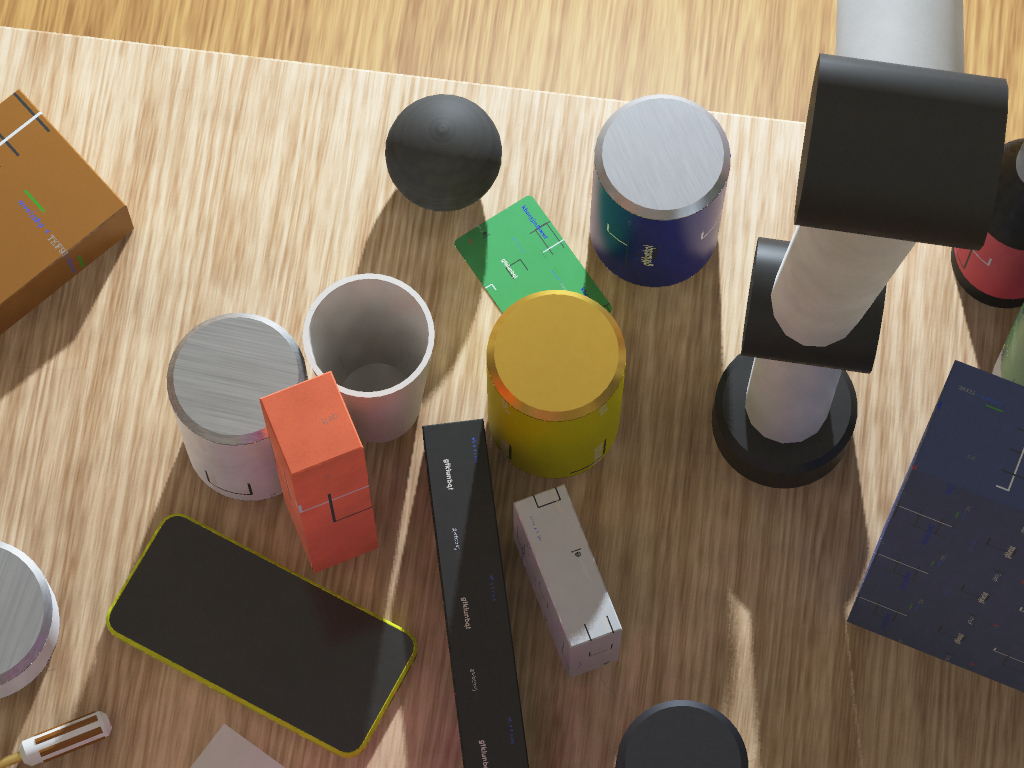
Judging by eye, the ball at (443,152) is 1.64m from the camera.
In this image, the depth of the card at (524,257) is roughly 1.69m.
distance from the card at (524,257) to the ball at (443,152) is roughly 0.09m
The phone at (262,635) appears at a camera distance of 1.61m.
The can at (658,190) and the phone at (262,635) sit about 0.32m from each other.
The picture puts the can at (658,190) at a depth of 1.59m.
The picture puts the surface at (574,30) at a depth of 2.52m.
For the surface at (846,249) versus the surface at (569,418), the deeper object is the surface at (569,418).
